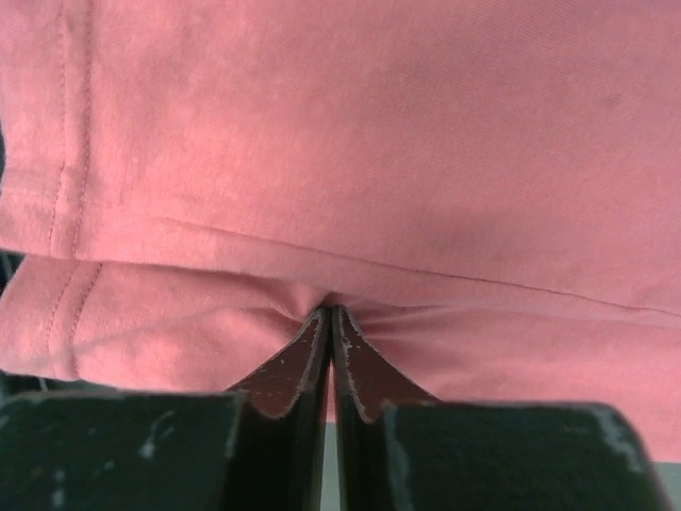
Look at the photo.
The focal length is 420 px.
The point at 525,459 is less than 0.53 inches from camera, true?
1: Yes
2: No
2

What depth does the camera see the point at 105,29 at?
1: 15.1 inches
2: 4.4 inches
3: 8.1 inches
2

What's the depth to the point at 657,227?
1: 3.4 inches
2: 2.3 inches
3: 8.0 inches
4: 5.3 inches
4

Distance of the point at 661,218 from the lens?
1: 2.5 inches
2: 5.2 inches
2

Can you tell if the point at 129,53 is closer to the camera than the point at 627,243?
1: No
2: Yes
2

